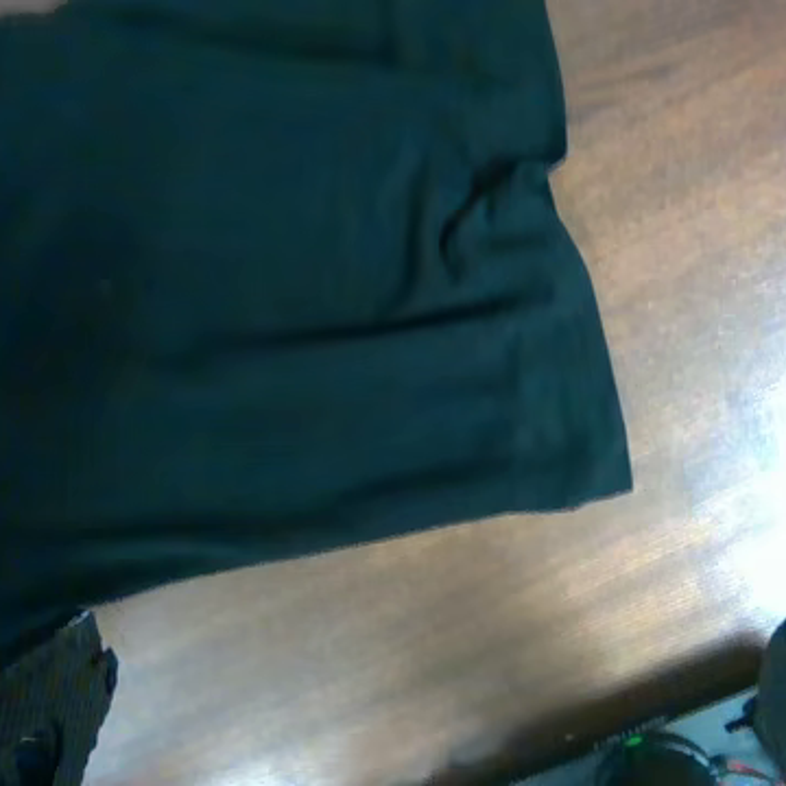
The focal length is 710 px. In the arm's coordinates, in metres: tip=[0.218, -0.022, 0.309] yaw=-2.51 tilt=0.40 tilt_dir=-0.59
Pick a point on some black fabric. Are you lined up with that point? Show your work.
Black fabric: pixel (169, 315)
Spot straight below the gripper: (515, 421)
Offset right in the image ≈ -0.213 m
Offset up in the image ≈ 0.061 m
Image right, in the arm's axes = (cos(yaw), sin(yaw)) = (cos(-2.51), sin(-2.51)) = (-0.807, -0.590)
Image up, in the arm's axes = (-sin(yaw), cos(yaw)) = (0.590, -0.807)
Move = offset right × image right + offset up × image up = -0.213 × (-0.807, -0.590) + 0.061 × (0.590, -0.807) = (0.208, 0.076) m
Goal = tip + move = (0.218, -0.022) + (0.208, 0.076) = (0.426, 0.054) m
Length of the move = √(0.208² + 0.076²) = 0.221 m
Lined up (within 0.02 m)? 0.221 ≥ 0.02, so no
